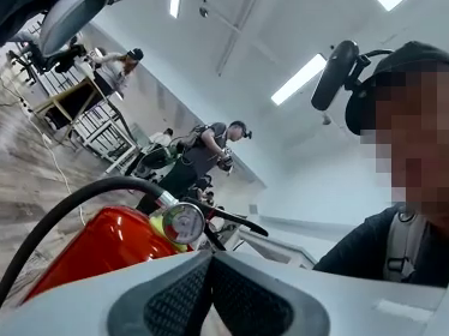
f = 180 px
The estimated depth of the pressure gauge from the camera is 15.5 cm.
A grasp on the pressure gauge requires a jaw opening of about 3.6 cm.
